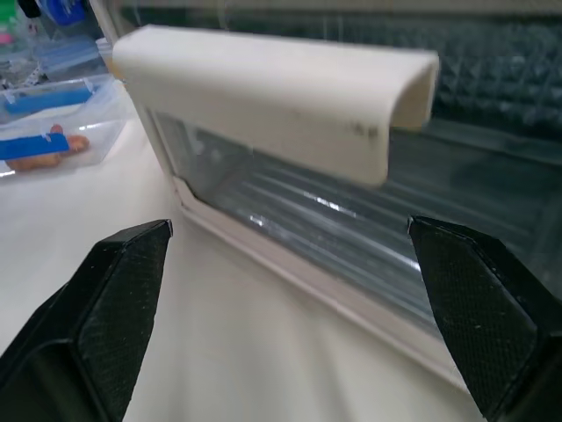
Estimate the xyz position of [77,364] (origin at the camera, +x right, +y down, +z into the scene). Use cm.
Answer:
(-3.3, 2.6, 5.7)

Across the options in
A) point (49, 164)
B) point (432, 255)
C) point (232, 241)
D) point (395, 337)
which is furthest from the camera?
point (49, 164)

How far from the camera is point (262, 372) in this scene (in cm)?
19.8

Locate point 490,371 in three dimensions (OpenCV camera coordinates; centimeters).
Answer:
(4.2, 3.1, 6.6)

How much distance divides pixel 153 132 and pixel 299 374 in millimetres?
181

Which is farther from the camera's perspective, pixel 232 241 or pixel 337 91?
pixel 232 241

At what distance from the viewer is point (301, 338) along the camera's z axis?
0.208m

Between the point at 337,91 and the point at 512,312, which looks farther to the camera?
the point at 337,91

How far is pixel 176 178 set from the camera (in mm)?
259

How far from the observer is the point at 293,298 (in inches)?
8.93

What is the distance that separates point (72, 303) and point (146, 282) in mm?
22

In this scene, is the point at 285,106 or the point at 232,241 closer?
the point at 285,106

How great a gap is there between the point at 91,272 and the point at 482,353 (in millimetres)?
79

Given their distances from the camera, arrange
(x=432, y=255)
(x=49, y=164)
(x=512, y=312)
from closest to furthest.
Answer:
(x=512, y=312) < (x=432, y=255) < (x=49, y=164)

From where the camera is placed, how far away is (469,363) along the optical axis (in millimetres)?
72

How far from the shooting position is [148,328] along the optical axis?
0.266ft

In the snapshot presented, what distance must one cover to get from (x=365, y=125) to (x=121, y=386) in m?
0.081

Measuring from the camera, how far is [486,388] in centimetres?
6.7

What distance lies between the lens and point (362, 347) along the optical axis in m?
0.194

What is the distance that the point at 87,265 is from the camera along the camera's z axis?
6.9cm

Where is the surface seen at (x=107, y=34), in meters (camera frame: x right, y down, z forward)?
(-0.098, -0.102, 0.202)

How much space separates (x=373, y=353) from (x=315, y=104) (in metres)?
0.150
